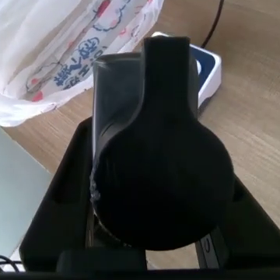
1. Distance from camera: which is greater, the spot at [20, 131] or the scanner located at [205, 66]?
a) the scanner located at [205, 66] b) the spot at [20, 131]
b)
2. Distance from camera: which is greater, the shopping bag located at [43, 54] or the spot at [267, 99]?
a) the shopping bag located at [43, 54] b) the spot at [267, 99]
a)
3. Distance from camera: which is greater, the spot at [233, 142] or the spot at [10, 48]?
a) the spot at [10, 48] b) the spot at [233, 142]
a)
